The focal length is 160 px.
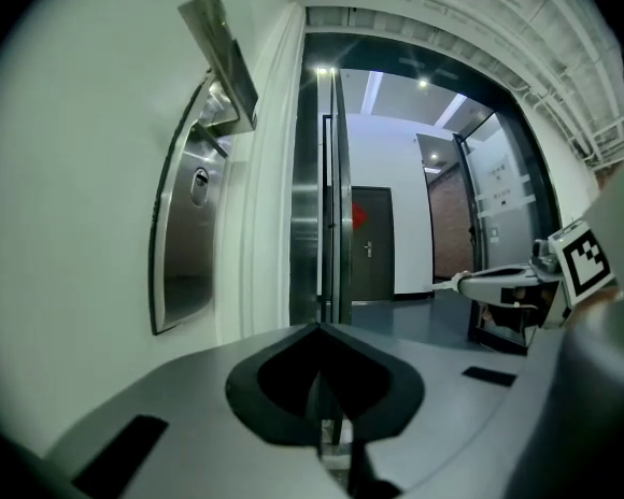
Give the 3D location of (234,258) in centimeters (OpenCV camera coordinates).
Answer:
(-8.9, 1.1, 17.6)

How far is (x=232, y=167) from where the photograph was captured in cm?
17.8

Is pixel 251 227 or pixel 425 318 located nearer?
pixel 251 227

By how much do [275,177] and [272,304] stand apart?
0.202m

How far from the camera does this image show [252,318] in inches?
7.70

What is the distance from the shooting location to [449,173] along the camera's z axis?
3226 mm

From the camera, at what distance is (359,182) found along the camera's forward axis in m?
3.165

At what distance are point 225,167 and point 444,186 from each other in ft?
15.857

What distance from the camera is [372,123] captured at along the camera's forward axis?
10.564 ft

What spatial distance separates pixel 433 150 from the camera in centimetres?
322.5

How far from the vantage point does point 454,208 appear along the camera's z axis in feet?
10.379

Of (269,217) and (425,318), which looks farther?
(425,318)

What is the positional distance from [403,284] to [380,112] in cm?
411.0

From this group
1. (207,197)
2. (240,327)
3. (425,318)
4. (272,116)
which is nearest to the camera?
(207,197)

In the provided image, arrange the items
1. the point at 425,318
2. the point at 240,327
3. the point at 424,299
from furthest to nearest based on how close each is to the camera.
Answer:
the point at 424,299
the point at 425,318
the point at 240,327

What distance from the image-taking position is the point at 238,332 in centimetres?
17.4

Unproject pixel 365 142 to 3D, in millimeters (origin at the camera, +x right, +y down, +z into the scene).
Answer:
(1235, -2481, 3207)

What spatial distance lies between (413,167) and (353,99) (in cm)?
213.1

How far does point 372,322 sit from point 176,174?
8.082ft

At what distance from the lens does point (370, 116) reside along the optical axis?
10.608 ft

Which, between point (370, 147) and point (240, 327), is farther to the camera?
point (370, 147)

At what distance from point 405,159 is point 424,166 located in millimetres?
526

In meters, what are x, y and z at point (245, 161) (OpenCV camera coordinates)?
(-0.086, -0.112, 0.184)
